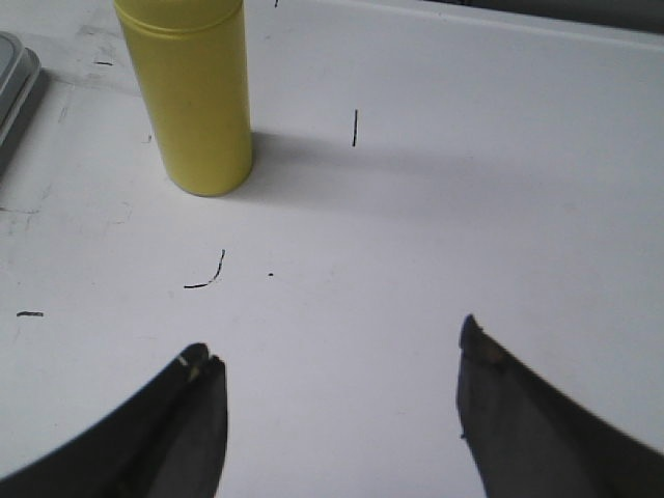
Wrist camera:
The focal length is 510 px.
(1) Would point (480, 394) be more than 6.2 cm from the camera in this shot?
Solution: yes
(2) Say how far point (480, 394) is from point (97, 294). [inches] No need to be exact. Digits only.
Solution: 11
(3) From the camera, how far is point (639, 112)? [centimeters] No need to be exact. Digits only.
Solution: 45
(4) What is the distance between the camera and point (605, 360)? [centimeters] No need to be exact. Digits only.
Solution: 33
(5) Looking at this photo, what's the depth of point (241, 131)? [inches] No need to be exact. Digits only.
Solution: 13
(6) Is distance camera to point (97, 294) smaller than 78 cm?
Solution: yes
